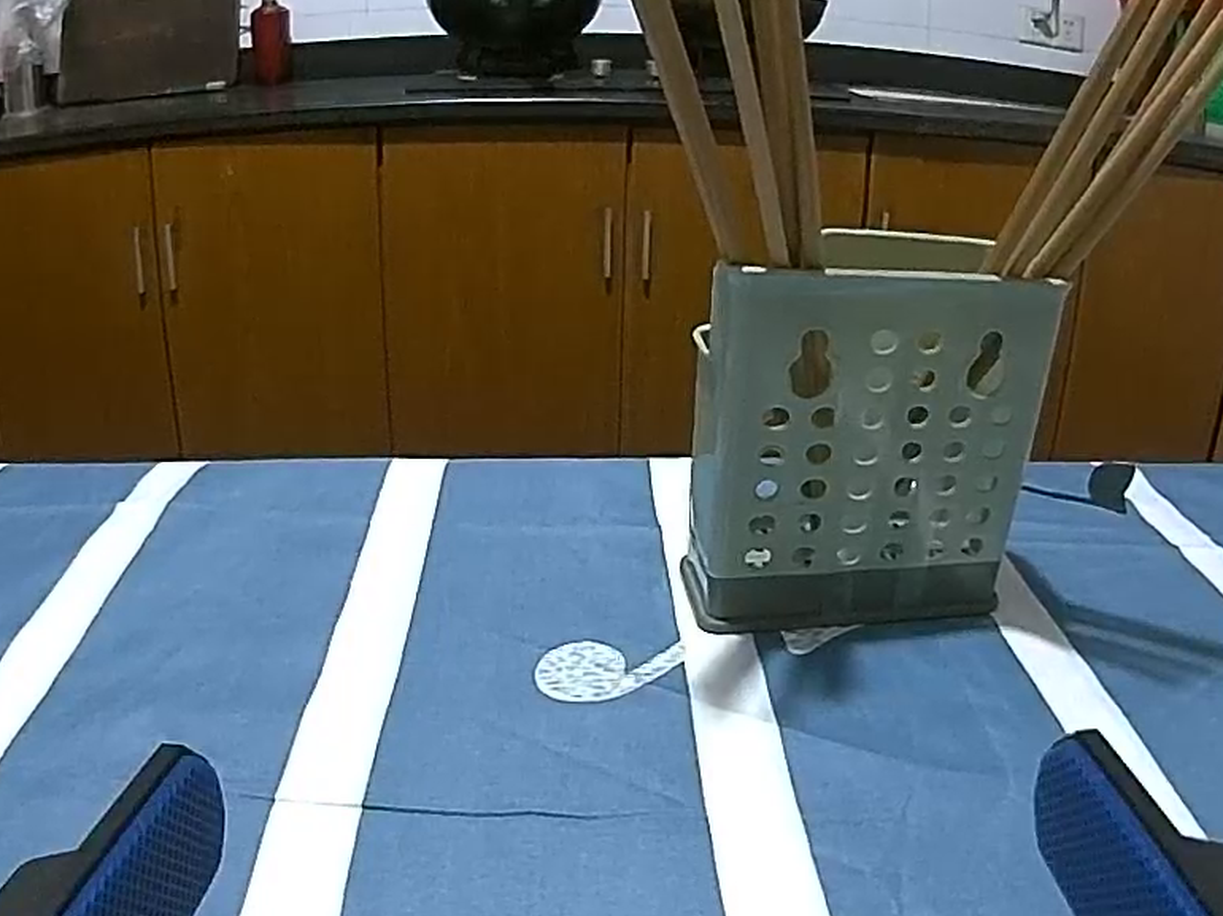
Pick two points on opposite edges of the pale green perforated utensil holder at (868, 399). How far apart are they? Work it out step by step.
Actual size: about 16.0 cm
Edges: (862, 620), (886, 232)
Size in the image = sqrt((886 - 862)^2 + (620 - 232)^2) = 389 px
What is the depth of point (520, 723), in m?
0.328
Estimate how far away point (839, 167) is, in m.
1.512
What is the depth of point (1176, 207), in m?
1.567
